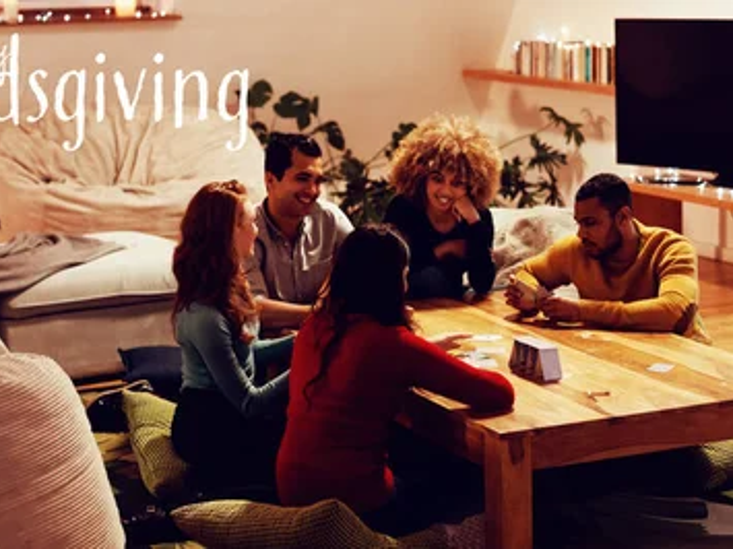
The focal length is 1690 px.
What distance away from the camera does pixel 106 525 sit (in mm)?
3137

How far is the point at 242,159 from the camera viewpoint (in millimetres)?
8371

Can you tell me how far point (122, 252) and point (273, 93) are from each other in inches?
134

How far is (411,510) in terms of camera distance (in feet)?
13.4

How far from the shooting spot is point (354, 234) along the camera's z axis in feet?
12.7

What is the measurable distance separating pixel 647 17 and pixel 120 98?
9.09 ft

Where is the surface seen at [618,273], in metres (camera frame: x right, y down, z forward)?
(0.70, 0.00, 4.72)

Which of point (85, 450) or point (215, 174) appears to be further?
point (215, 174)

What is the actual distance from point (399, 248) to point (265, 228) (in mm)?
1222

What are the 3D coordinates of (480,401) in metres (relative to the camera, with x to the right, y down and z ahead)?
(0.25, 0.29, 3.80)

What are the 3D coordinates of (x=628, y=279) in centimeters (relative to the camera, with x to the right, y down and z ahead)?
(72, 1, 468)

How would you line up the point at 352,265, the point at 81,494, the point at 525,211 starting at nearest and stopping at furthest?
the point at 81,494 < the point at 352,265 < the point at 525,211

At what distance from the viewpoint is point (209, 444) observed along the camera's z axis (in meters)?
4.42

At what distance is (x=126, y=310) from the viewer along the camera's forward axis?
5955mm

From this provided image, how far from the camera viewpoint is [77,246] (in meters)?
6.23

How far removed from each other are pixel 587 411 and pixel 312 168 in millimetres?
1456

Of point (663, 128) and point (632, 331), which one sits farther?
point (663, 128)

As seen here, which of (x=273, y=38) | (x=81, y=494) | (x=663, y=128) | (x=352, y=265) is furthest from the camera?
(x=273, y=38)

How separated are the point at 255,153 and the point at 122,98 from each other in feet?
2.96

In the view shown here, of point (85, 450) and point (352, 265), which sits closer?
point (85, 450)

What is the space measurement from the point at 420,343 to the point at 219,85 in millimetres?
5765

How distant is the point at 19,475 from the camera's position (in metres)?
2.94

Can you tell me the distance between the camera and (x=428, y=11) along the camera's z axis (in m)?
9.77
